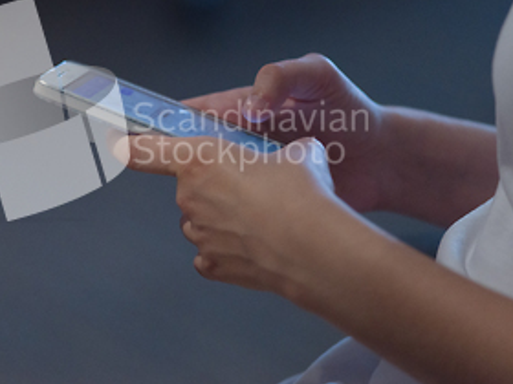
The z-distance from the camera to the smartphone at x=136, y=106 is 60.5 cm.
